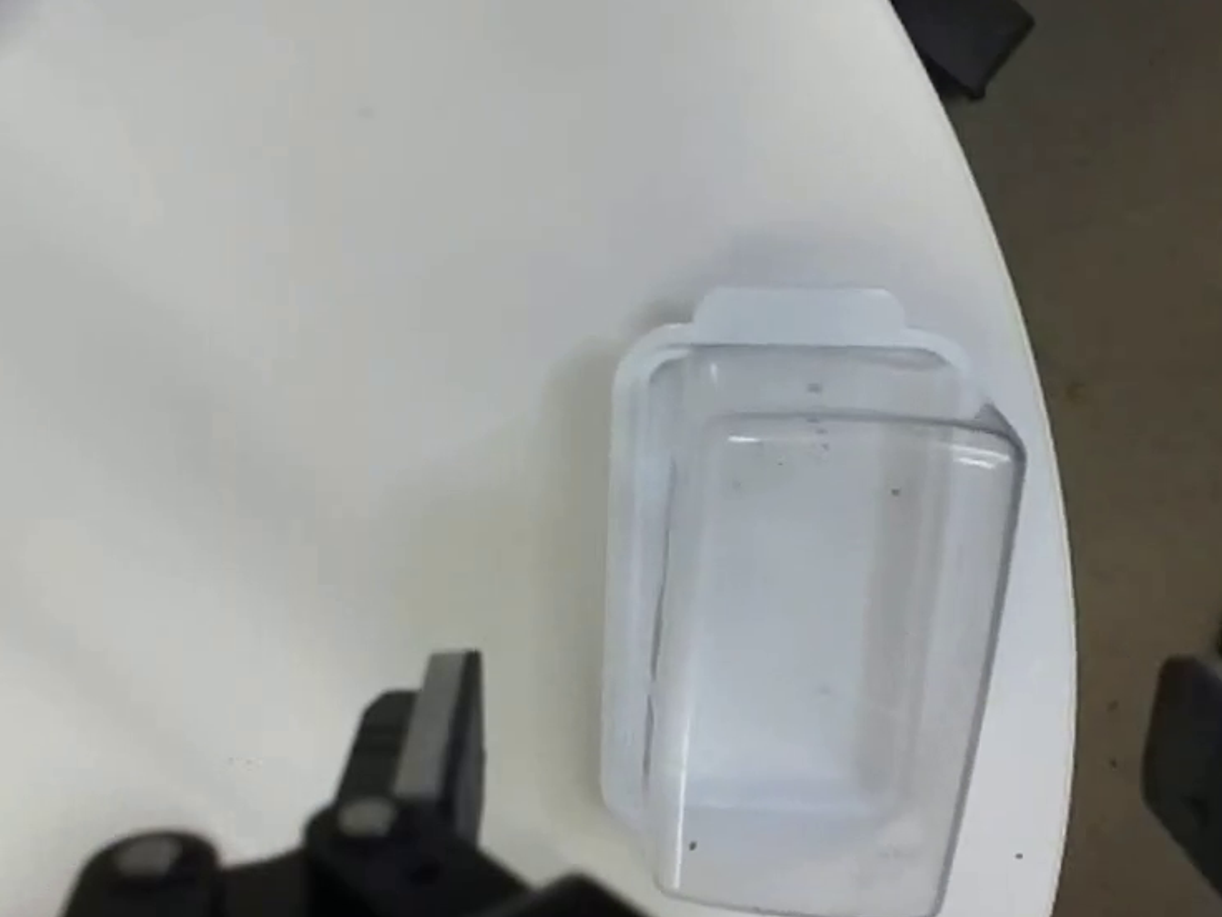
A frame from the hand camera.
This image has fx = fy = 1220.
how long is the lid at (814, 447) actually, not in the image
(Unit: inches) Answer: about 7.7 in
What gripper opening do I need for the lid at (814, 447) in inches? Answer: about 4.7 in
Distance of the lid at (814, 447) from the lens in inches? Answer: about 13.9 in
